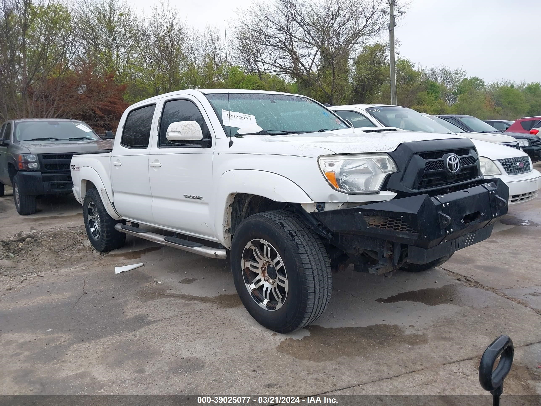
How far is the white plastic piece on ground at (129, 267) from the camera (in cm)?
503.9
